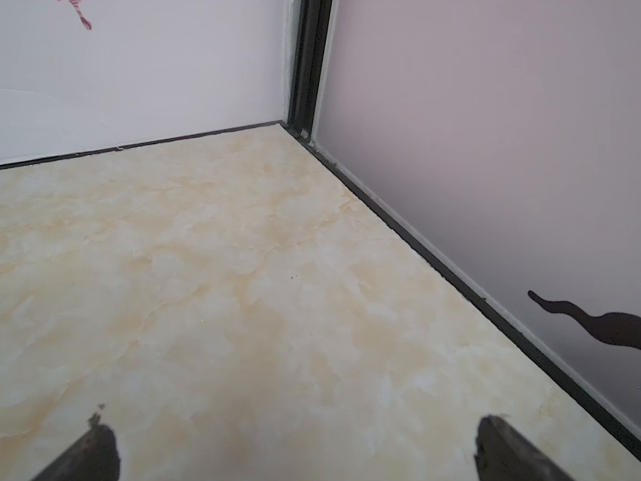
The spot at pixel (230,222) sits 0.348 m from the camera.
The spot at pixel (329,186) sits 0.415 m from the camera.
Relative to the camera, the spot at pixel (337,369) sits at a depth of 0.259 m.
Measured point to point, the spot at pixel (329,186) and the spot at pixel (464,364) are 0.217 m apart.
